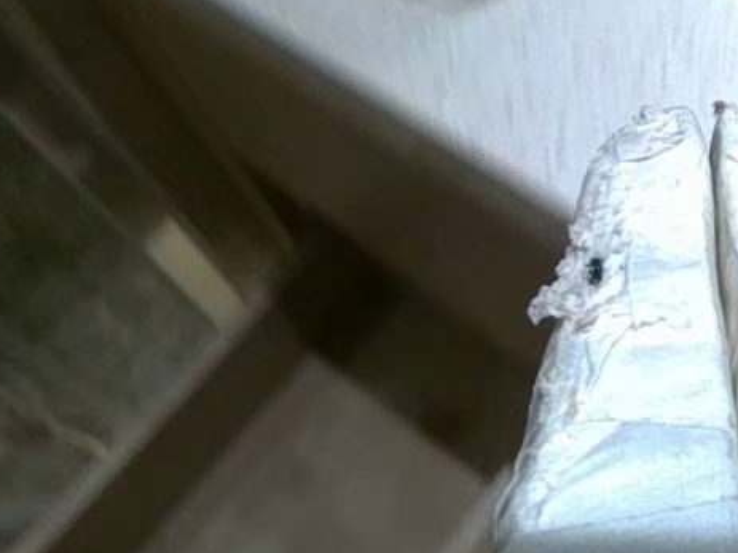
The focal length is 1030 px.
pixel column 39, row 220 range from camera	33.8 inches
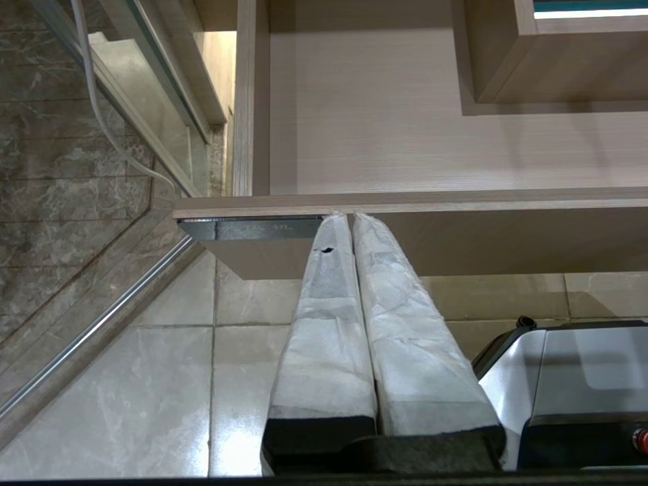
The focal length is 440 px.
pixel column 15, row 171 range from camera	28.7 inches
